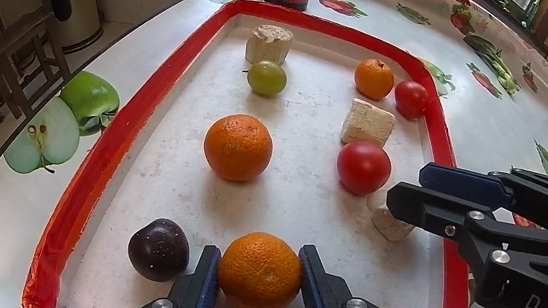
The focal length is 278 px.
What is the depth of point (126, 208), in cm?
13.7
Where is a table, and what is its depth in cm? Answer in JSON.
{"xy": [493, 138], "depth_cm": 23.2}
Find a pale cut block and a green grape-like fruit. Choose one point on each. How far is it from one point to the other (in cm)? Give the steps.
Pale cut block: pixel (269, 44), depth ≈ 19.8 cm
Green grape-like fruit: pixel (266, 77), depth ≈ 18.1 cm
Offset across the image ≈ 3.6 cm
Depth offset = 19.8 - 18.1 = 1.7 cm
Straight-line distance = √(offset across the image² + depth offset²) = √(3.6² + 1.7²) = 4.0 cm
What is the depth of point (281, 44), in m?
0.199
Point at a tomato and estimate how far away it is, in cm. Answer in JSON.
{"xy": [363, 166], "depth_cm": 14.4}
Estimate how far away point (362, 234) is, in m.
0.148
